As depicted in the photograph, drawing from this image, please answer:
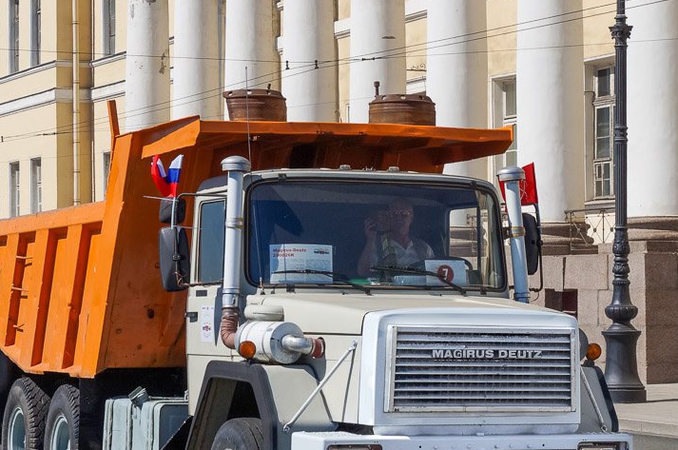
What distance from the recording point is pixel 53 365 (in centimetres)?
1237

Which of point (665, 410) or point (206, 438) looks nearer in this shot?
point (206, 438)

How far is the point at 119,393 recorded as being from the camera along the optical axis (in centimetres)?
1156

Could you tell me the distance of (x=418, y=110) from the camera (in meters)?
11.1

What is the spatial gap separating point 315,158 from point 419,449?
267cm

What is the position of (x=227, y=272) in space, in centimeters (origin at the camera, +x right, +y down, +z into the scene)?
(-65, 28, 967)

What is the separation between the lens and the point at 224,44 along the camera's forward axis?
137ft

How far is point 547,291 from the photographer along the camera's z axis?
29331 millimetres

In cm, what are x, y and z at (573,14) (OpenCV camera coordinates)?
(417, -373, 2974)

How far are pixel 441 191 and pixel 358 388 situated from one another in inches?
72.4

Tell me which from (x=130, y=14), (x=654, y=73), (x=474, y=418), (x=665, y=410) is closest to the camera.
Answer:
(x=474, y=418)

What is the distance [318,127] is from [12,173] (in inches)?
1885

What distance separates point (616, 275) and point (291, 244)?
14770 mm

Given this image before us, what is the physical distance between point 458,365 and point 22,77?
48.2 m

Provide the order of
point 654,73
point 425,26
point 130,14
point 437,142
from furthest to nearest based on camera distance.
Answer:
point 130,14 → point 425,26 → point 654,73 → point 437,142

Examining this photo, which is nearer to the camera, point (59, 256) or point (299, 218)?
point (299, 218)

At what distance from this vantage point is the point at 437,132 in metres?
10.8

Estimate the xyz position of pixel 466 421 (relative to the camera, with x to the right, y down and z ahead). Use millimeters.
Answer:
(668, 1033, 8736)

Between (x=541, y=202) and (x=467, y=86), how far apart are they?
310 centimetres

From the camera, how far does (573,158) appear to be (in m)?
29.6

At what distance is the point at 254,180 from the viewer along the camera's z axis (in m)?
9.80

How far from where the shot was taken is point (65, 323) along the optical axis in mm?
12207

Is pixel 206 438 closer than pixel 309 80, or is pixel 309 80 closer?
pixel 206 438
